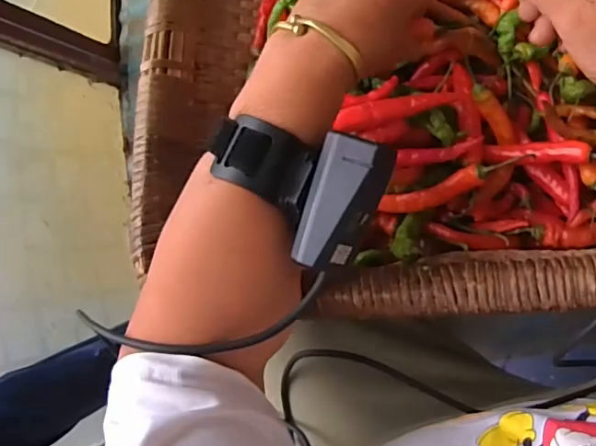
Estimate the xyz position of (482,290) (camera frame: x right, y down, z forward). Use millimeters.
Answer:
(103, 39, 307)

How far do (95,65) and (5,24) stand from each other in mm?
206

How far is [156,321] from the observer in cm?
29.0

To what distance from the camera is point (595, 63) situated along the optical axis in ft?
0.858

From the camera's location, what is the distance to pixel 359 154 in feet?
0.887

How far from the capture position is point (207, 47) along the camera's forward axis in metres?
0.424

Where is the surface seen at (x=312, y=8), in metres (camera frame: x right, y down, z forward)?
(0.005, -0.121, 0.305)

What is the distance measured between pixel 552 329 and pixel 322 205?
1.772 feet

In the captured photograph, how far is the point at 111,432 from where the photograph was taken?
0.881 feet

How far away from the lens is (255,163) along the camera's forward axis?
0.285 metres

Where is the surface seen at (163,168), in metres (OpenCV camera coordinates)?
(-0.092, -0.035, 0.377)

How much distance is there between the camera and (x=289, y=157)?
29.4 cm

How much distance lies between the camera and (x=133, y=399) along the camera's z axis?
0.269 metres

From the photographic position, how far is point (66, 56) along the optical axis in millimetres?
855
